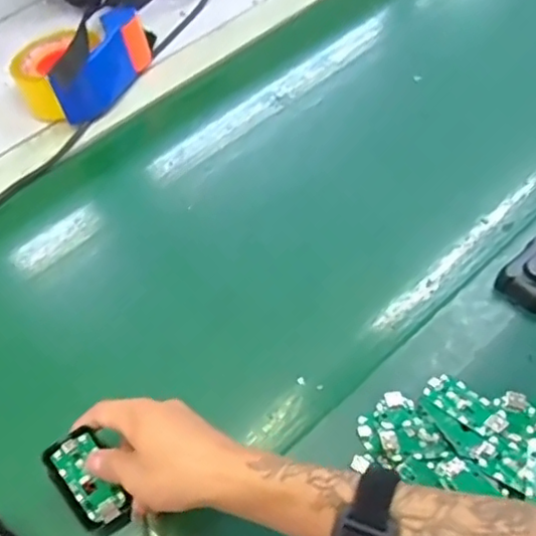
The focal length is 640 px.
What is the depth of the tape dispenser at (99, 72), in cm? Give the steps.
Opposite edges: (22, 99), (150, 42)
Physical span ≈ 15.8 cm
Span in pixels = √((150 − 22)² + (99 − 42)²) = 140 px
Distance from the camera = focal length × physical span / span in pixels = 640 × 15.8 / 140 = 72.2 cm
